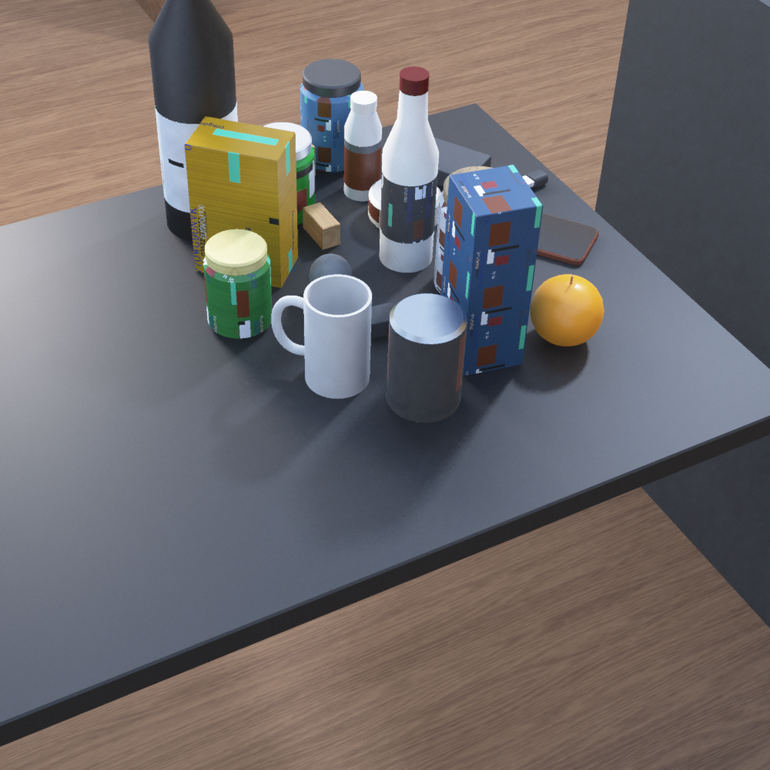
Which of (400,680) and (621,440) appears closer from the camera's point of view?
(621,440)

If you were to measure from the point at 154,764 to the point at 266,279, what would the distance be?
75.3cm

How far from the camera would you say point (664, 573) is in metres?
2.008

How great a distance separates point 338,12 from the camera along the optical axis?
3329 mm

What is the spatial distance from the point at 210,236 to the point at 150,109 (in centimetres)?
163.9

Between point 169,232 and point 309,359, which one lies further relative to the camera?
point 169,232

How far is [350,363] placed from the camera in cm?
128.7

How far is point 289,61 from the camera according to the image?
10.298ft

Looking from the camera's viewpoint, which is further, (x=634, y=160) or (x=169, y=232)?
(x=634, y=160)

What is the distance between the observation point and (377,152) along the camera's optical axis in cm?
153.5

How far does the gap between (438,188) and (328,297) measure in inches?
11.76

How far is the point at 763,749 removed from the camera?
70.27 inches

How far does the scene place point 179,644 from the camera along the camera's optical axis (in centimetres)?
109.0

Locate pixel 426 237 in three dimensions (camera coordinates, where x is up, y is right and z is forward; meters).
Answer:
(0.162, 0.046, 1.449)

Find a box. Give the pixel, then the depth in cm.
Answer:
(491,262), 125.4 cm

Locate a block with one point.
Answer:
[321, 225]

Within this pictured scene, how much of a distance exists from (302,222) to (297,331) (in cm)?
18.9

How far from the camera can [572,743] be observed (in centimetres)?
178.3

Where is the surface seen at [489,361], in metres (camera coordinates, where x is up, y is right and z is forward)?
(0.024, 0.106, 1.343)
